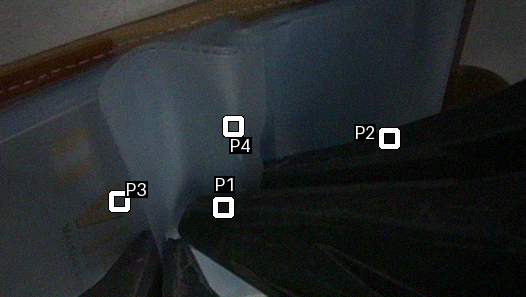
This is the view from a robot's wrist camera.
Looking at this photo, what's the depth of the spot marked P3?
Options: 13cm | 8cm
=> 13cm
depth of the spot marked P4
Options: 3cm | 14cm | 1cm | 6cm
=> 14cm
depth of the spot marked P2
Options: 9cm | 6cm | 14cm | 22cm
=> 14cm
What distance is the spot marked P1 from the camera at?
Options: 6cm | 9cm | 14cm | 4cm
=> 14cm
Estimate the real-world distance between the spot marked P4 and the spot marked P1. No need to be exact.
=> 2cm
